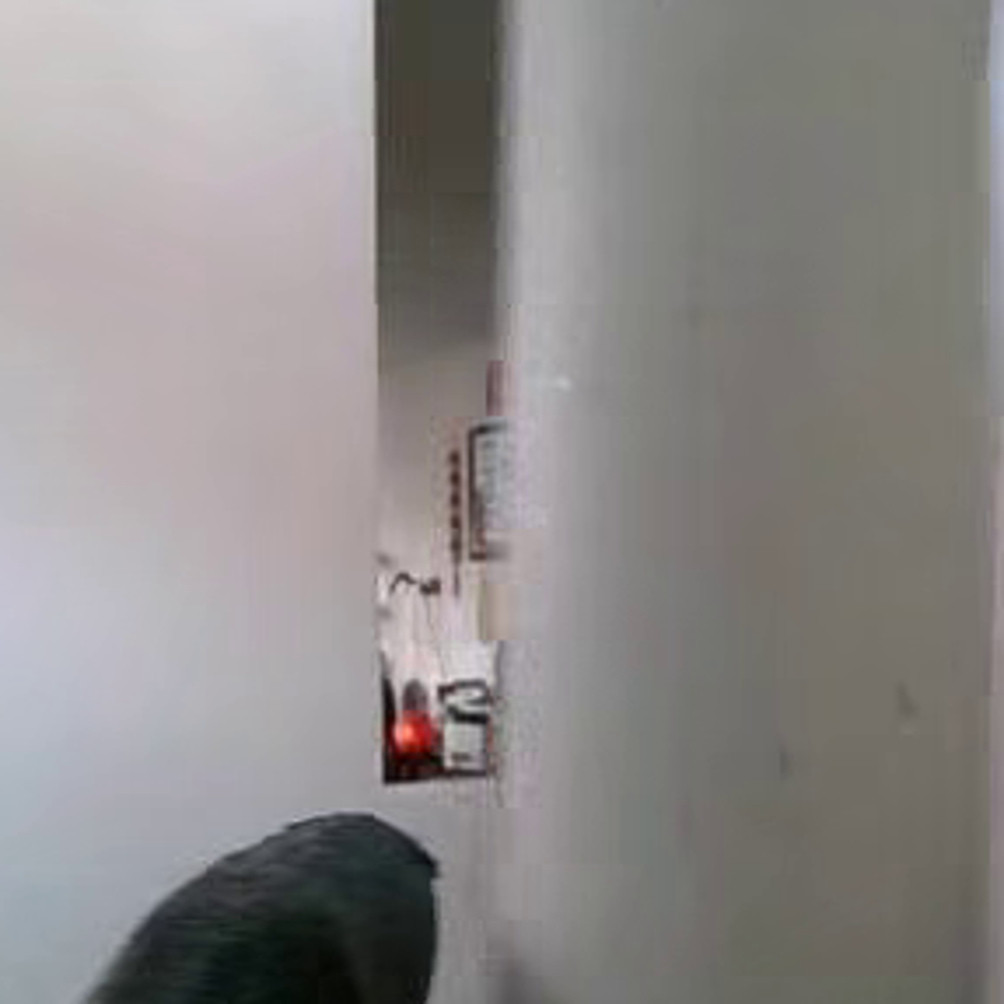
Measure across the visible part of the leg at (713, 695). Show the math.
Real size ≈ 2.9 cm
Edge pixels: (515, 693), (987, 699)
Size in pixels = √((987 − 515)² + (699 − 693)²) = 472 px
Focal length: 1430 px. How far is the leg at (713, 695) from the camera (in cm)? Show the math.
Depth = focal length × real size ÷ size in pixels = 1430 × 2.9 ÷ 472 = 8.8 cm
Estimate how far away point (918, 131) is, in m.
0.08
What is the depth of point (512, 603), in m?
0.09
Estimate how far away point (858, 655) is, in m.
0.08
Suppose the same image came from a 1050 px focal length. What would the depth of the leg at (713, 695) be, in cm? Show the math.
Depth = focal length × real size ÷ size in pixels = 1050 × 2.9 ÷ 472 = 6.5 cm
